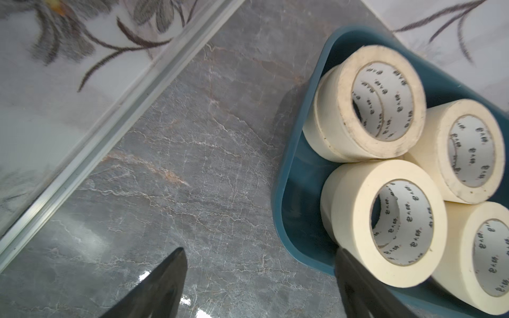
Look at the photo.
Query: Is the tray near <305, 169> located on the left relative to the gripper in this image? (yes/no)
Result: no
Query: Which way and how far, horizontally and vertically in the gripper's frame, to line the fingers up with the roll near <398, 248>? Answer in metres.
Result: right: 0.160 metres and down: 0.091 metres
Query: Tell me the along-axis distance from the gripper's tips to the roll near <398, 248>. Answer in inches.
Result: ~2.9 inches
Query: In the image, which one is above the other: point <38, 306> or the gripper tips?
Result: the gripper tips
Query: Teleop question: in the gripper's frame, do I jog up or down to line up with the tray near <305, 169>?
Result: down
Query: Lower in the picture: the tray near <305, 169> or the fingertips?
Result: the fingertips
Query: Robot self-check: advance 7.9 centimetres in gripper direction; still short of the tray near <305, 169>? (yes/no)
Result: yes
